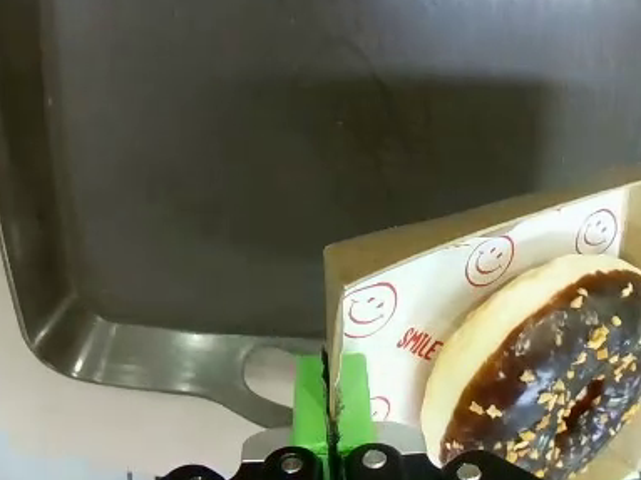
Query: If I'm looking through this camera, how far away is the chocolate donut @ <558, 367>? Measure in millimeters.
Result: ~153 mm
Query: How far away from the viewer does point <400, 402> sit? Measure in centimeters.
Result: ~17.2 cm
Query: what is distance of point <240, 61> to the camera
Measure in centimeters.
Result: ~22.2 cm
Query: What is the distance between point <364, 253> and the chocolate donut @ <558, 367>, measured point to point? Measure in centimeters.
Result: ~6.3 cm
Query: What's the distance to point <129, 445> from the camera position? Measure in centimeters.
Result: ~32.7 cm
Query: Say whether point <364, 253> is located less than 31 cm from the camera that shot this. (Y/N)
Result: Y
